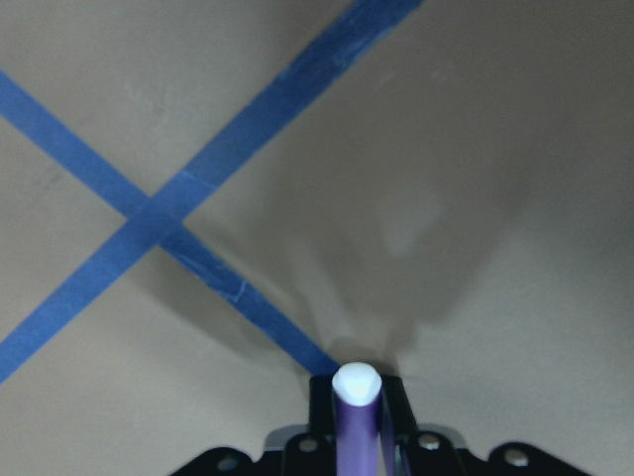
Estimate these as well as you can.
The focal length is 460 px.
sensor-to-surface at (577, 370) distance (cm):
15.3
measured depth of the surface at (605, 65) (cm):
10.8
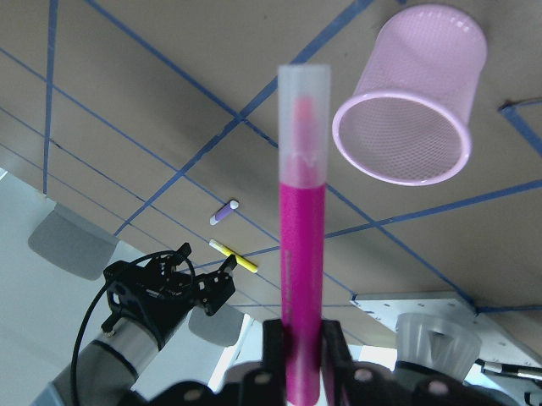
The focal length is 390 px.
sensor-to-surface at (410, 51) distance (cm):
24.8
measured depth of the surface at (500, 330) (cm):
64.5
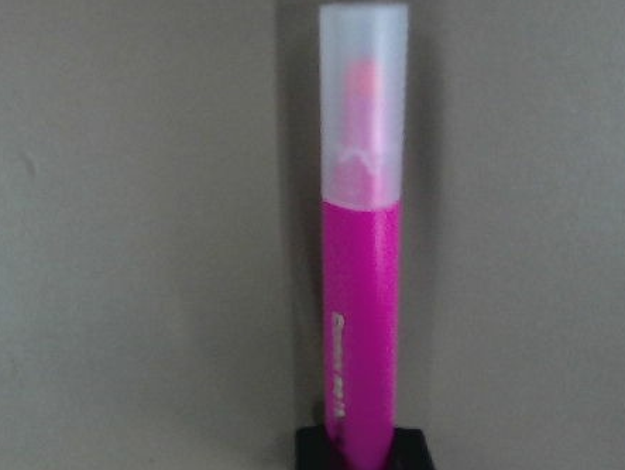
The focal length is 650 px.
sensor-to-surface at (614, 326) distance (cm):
15.1
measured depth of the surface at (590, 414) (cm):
16.1
